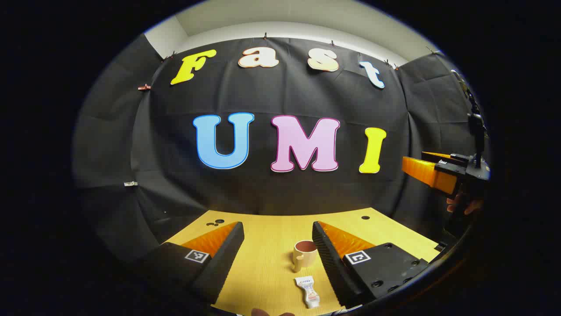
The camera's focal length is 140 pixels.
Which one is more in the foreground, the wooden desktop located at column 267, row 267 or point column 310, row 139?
wooden desktop located at column 267, row 267
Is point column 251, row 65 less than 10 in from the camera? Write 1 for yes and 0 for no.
0
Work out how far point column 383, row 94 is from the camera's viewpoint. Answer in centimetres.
62.0
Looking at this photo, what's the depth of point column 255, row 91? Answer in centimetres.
63.5
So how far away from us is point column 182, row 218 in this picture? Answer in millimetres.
637
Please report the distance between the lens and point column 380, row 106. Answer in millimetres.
632
